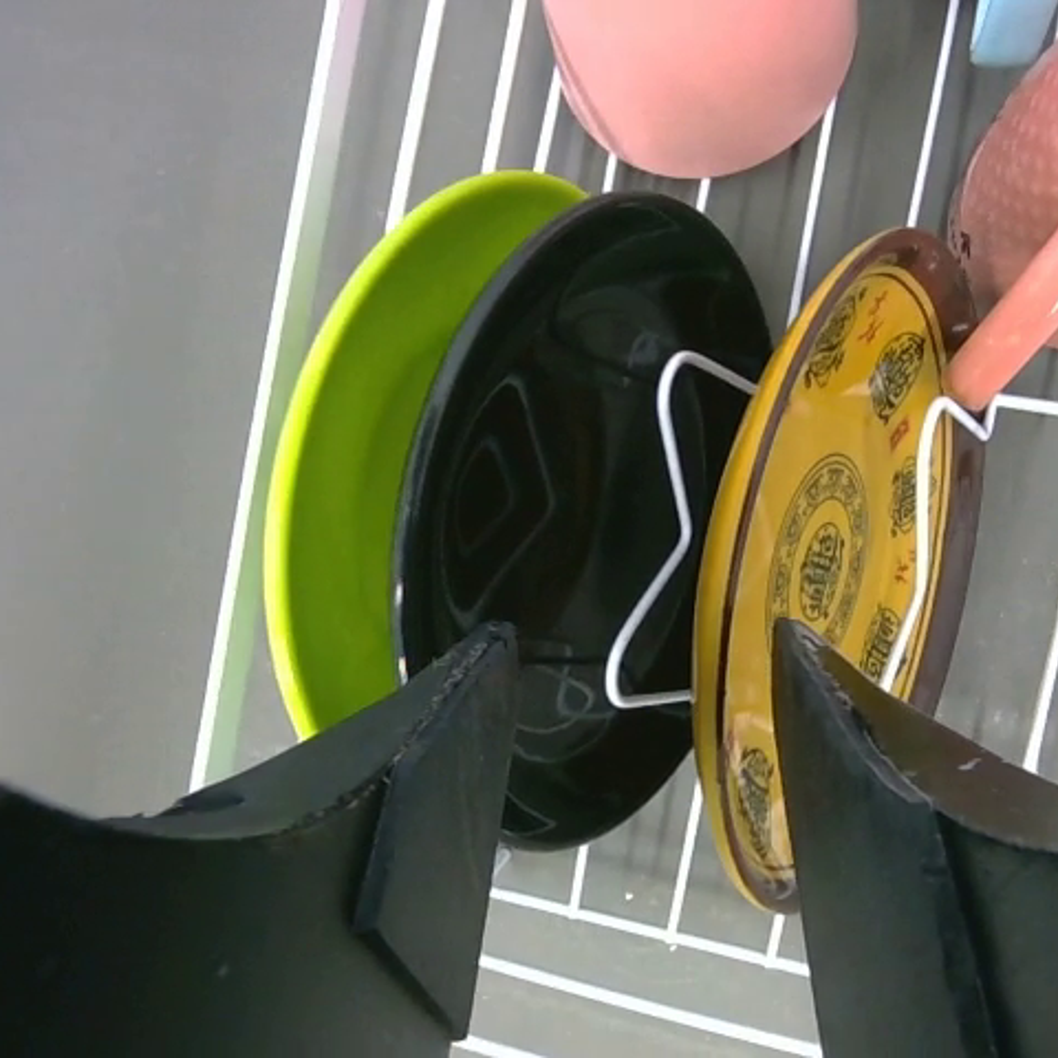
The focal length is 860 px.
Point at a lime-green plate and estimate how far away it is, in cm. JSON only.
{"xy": [338, 463], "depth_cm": 14.6}
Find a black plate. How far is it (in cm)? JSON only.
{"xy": [558, 486], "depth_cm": 17.3}
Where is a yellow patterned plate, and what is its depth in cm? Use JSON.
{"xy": [834, 552], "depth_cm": 20.2}
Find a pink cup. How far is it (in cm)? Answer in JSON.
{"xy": [702, 78], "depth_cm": 21.0}
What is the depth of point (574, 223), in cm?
16.1
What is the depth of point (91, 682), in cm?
30.5
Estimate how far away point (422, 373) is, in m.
0.158
